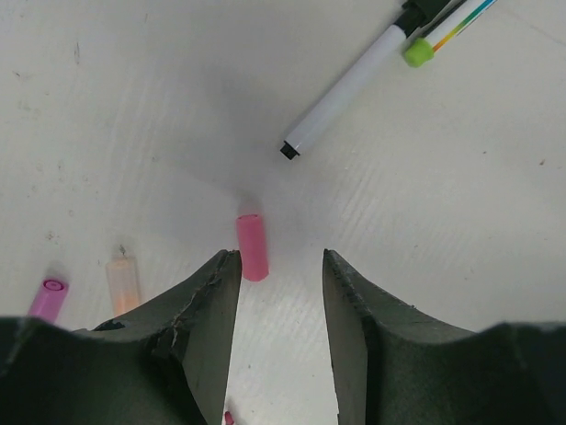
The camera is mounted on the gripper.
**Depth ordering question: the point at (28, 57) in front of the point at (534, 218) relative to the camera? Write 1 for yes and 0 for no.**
1

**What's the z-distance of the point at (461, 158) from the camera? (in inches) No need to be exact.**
7 inches

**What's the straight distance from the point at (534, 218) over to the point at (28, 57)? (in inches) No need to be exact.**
10 inches

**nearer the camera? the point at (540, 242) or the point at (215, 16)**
the point at (215, 16)

